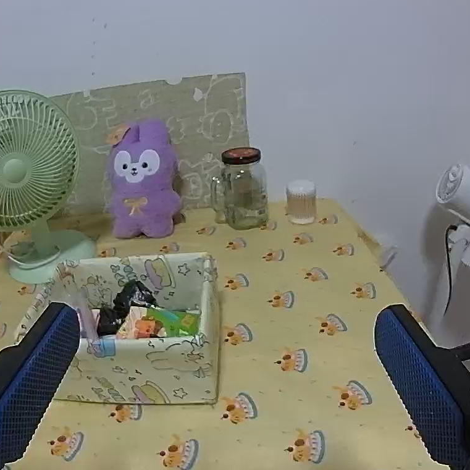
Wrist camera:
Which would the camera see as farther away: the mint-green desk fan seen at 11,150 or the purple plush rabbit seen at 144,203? The purple plush rabbit is deeper.
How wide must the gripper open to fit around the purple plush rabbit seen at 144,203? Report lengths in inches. Just about 4.7 in.
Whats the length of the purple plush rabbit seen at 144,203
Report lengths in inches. It comes to about 8.8 in.
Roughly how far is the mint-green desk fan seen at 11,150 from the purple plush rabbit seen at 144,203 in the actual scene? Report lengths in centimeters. Looks like 27.4 cm.
